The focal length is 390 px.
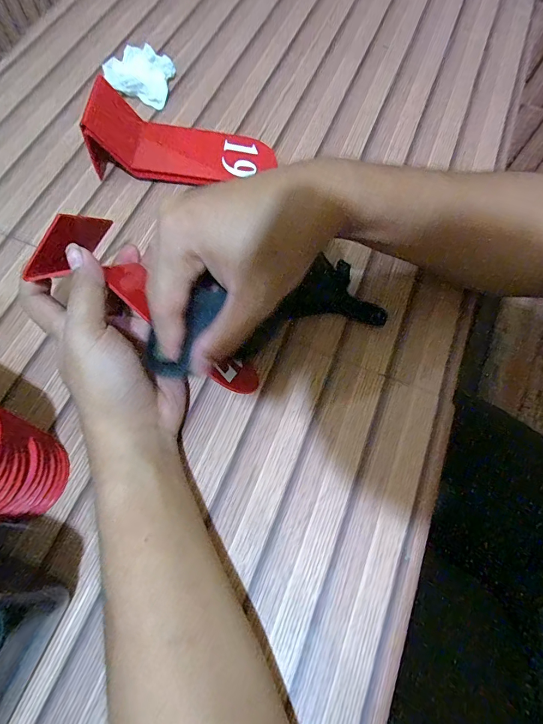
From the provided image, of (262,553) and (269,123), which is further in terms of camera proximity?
(269,123)

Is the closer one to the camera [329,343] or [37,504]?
[37,504]

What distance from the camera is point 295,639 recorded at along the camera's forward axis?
0.774ft

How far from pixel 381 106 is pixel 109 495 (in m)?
0.456

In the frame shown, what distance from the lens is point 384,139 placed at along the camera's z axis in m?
0.403

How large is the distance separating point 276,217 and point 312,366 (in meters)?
0.132

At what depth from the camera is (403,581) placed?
252 mm

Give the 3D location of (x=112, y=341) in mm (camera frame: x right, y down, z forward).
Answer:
(-92, -12, 224)

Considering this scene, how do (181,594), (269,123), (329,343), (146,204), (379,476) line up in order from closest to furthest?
1. (181,594)
2. (379,476)
3. (329,343)
4. (146,204)
5. (269,123)

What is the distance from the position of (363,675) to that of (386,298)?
26.0cm

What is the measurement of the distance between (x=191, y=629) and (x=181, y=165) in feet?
1.165

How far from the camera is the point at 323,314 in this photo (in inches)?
12.47

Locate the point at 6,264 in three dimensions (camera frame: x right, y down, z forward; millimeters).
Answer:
(-223, -82, 326)

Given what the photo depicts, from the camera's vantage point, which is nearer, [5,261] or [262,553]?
[262,553]

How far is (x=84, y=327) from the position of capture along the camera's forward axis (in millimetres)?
216

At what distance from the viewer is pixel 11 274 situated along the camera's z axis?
32.0cm

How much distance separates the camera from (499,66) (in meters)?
0.429

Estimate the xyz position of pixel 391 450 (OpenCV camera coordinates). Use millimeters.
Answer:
(87, 64, 281)

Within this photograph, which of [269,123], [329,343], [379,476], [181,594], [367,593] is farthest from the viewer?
[269,123]

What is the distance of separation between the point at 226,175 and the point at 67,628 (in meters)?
0.366

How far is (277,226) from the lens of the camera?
20.3 centimetres

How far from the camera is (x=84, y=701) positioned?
21.8 cm
